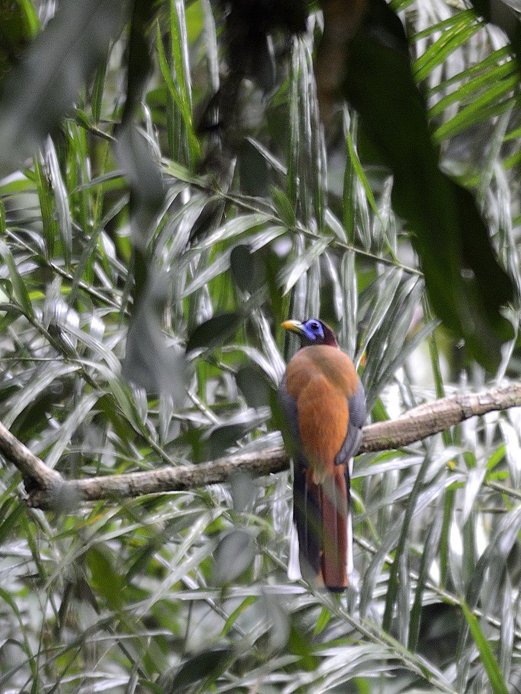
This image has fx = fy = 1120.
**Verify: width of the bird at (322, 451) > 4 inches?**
No.

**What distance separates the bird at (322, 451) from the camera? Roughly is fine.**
~46 inches.

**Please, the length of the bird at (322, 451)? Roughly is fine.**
~11 inches.

